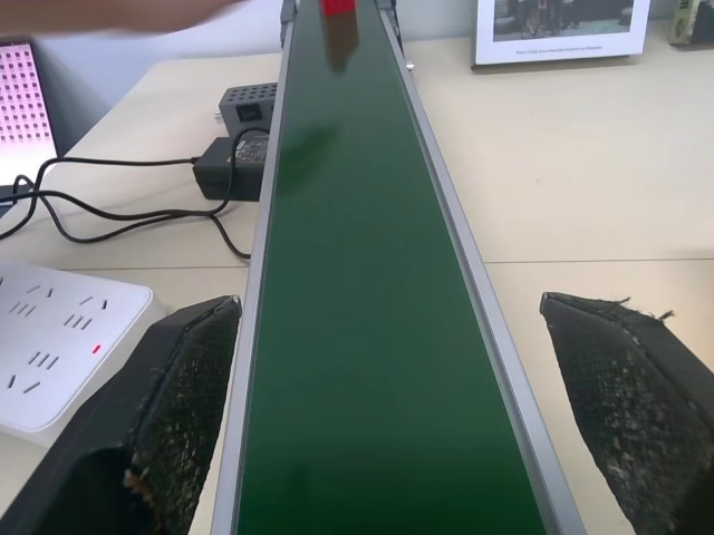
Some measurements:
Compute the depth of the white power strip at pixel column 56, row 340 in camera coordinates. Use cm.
24.0 cm
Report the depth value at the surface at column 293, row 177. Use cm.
24.4 cm
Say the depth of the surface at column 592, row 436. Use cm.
8.1 cm
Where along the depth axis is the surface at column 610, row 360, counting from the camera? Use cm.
7.5 cm
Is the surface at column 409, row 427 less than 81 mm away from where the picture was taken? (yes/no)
no
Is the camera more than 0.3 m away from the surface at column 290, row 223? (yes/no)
no
